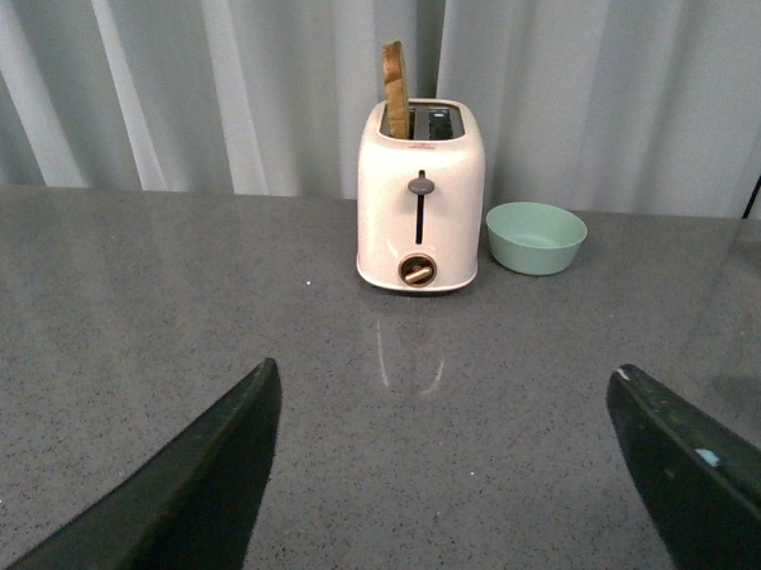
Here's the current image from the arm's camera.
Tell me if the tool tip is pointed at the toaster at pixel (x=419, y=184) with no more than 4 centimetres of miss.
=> No
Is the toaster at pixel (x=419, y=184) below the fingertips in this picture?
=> No
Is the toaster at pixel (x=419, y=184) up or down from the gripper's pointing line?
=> Down
